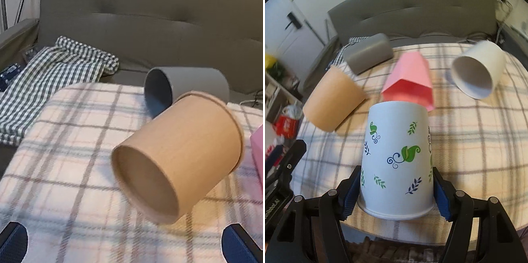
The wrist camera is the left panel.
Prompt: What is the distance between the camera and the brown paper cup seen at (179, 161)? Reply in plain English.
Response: It's roughly 15.2 cm from the lens.

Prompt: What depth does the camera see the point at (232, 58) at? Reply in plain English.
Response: Approximately 85.9 cm.

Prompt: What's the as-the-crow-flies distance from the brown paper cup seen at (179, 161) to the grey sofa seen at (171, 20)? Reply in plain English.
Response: Roughly 81.7 cm.

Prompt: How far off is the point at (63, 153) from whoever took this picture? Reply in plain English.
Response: I'd say 24.3 cm.

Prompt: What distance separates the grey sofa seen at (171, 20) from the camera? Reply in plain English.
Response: About 82.7 cm from the camera.

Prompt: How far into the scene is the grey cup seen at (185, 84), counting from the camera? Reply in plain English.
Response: 27.1 cm or so.

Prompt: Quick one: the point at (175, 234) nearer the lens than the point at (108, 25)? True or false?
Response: True

